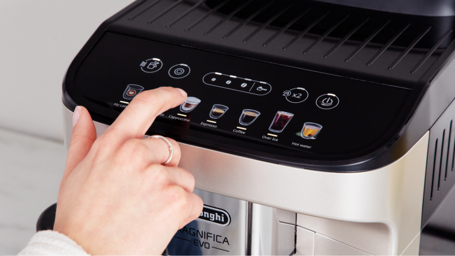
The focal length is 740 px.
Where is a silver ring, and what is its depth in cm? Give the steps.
Position in the image: (168, 144)
Edges: (158, 135), (171, 158)
Span in pixels = √((171 − 158)² + (158 − 135)²) = 26 px
Physical span ≈ 1.7 cm
Distance from the camera = focal length × physical span ÷ span in pixels = 740 × 1.7 ÷ 26 = 48.4 cm
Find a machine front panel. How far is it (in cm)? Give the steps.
Position in the image: (243, 94)
Edges: (80, 67), (392, 122)
Span in pixels = √((392 − 80)² + (122 − 67)²) = 317 px
Physical span ≈ 21.0 cm
Distance from the camera = focal length × physical span ÷ span in pixels = 740 × 21.0 ÷ 317 = 49.0 cm
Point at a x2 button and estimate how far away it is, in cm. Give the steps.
Position in the image: (296, 95)
Edges: (282, 95), (307, 94)
Span in pixels = √((307 − 282)² + (95 − 94)²) = 25 px
Physical span ≈ 1.6 cm
Distance from the camera = focal length × physical span ÷ span in pixels = 740 × 1.6 ÷ 25 = 47.4 cm
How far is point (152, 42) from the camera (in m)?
0.532
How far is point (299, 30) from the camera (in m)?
0.542
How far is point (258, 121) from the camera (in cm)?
47.4
